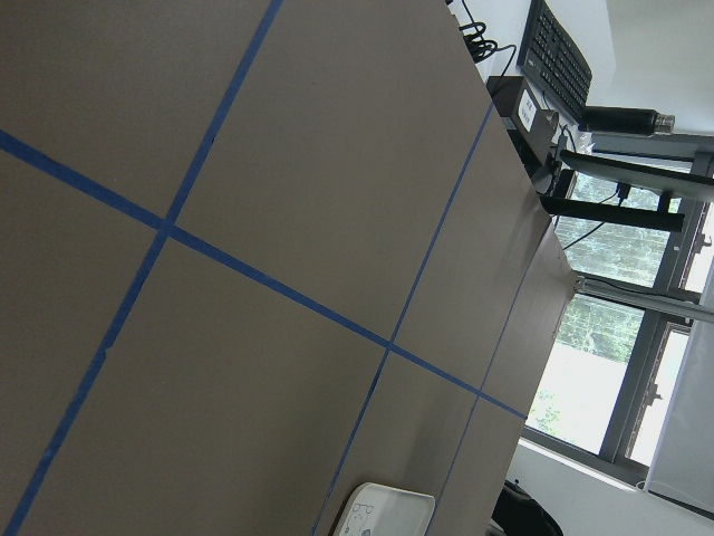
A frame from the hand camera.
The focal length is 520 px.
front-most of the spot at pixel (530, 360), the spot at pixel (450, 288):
The spot at pixel (450, 288).
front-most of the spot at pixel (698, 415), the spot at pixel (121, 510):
The spot at pixel (121, 510).
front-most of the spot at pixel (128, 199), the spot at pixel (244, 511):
The spot at pixel (128, 199).
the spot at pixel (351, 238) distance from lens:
59.6 centimeters.
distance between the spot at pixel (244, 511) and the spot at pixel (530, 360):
87.3 centimeters.
